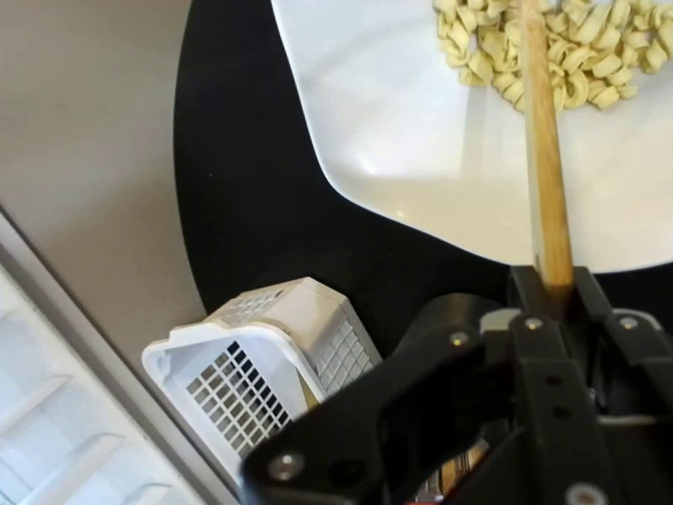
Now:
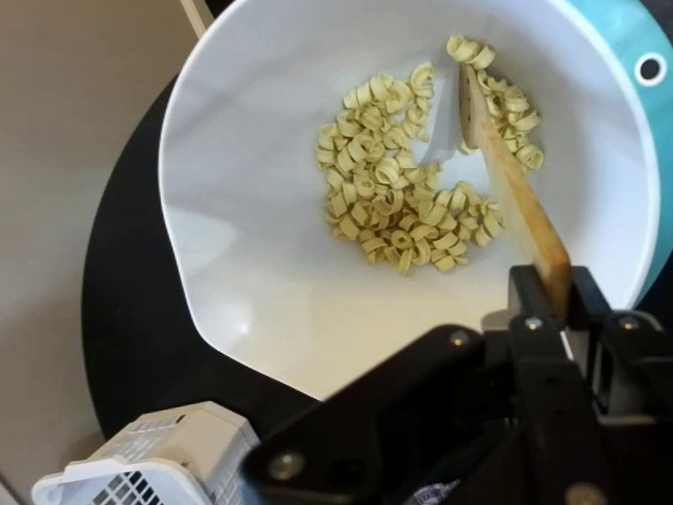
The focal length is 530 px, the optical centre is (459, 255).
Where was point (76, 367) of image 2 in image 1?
[178, 244]
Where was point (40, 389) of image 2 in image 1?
[144, 261]
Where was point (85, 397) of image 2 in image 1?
[188, 274]
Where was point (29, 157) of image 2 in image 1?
[124, 20]
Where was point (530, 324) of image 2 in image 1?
on the gripper
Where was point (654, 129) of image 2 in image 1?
out of view
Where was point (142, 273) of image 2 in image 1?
[237, 129]
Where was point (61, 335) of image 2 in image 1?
[163, 209]
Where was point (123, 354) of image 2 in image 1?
[222, 225]
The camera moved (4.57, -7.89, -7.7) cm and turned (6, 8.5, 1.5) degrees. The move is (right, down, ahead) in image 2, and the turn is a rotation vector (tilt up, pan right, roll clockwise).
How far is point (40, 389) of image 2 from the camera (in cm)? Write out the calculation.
Match in image 1: (144, 261)
Lens distortion: small
Without the rotation = (144, 261) rotated by (-6, -8.5, -1.5) degrees = (24, 331)
Disparity in y = 331 - 389 = -58 px
Pixels from centre = 331 - 255 = 76 px
Depth = (focal length · move down - pixels from centre · move ahead) / disparity = (530 · (-7.89) - 76 · (-7.7)) / (-58) = (-4181.7 - (-585.2)) / (-58) = -3596.5 / (-58) = 62.0 cm
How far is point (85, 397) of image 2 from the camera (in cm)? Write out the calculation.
Match in image 1: (188, 274)
Lens distortion: small
Without the rotation = (188, 274) rotated by (-6, -8.5, -1.5) degrees = (78, 344)
Disparity in y = 344 - 397 = -53 px
Pixels from centre = 344 - 255 = 89 px
Depth = (focal length · move down - pixels from centre · move ahead) / disparity = (530 · (-7.89) - 89 · (-7.7)) / (-53) = (-4181.7 - (-685.3)) / (-53) = -3496.4 / (-53) = 66.0 cm
